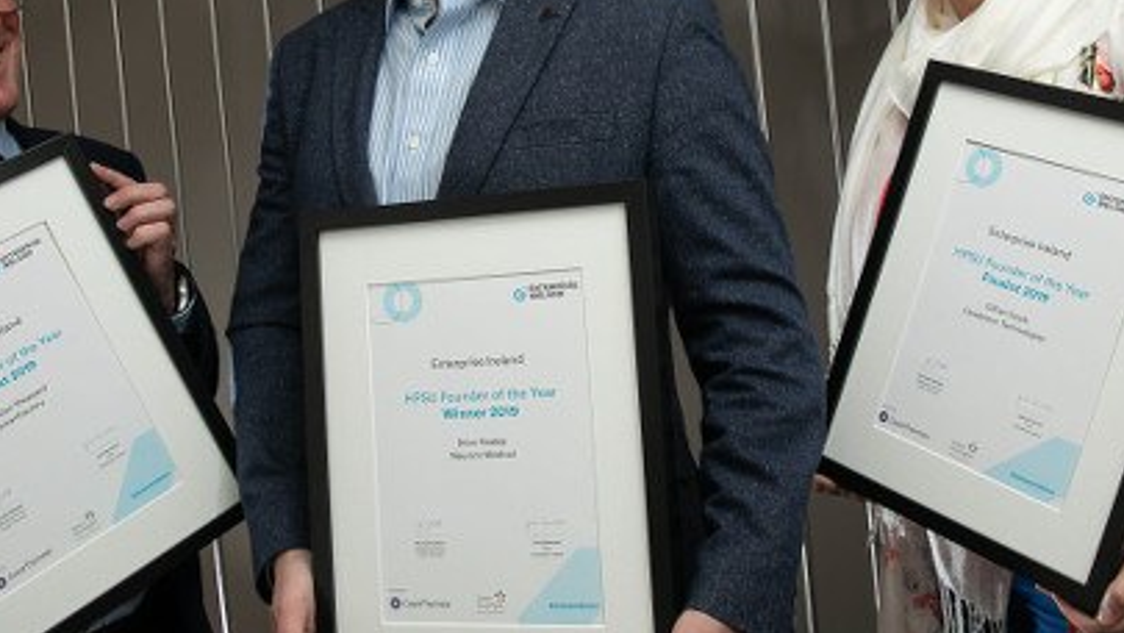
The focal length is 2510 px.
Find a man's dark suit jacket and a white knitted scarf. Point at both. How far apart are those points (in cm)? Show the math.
Man's dark suit jacket: at (545, 131), depth ≈ 231.6 cm
White knitted scarf: at (994, 43), depth ≈ 280.2 cm
Difference across the image ≈ 52.6 cm
Depth difference = 280.2 − 231.6 = 48.6 cm
Distance = √(difference across the image² + depth difference²) = √(52.6² + 48.6²) = 71.6 cm
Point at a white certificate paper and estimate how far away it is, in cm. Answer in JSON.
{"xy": [15, 403], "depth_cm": 247.8}
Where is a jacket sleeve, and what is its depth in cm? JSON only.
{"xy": [734, 331], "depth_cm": 226.0}
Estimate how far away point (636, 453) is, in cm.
220.0
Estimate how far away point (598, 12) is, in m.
2.35
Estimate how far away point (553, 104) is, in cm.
232.2
